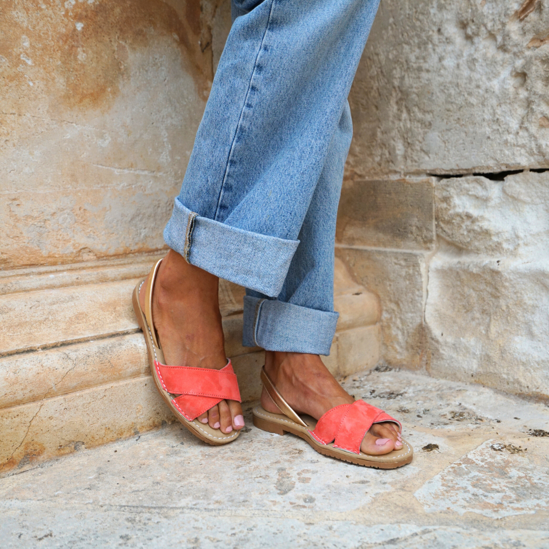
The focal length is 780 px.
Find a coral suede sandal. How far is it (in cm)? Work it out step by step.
Location: (186, 379)
Endpoints: (133, 292), (225, 444)
Apparent span = sqrt((225 - 133)^2 + (444 - 292)^2) = 178 px
Real span ≈ 23.9 cm
Distance = focal length * real span / apparent span = 780 * 23.9 / 178 = 104.7 cm
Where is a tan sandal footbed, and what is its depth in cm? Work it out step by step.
Location: (166, 396)
Endpoints: (133, 290), (214, 445)
Apparent span = sqrt((214 - 133)^2 + (445 - 290)^2) = 175 px
Real span ≈ 23.6 cm
Distance = focal length * real span / apparent span = 780 * 23.6 / 175 = 105.2 cm
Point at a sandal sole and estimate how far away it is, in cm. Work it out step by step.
Location: (328, 450)
Endpoints: (254, 419), (406, 464)
Apparent span = sqrt((406 - 254)^2 + (464 - 419)^2) = 159 px
Real span ≈ 21.1 cm
Distance = focal length * real span / apparent span = 780 * 21.1 / 159 = 103.5 cm
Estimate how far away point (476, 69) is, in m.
1.211
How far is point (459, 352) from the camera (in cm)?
127.2
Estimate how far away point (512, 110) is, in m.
1.179
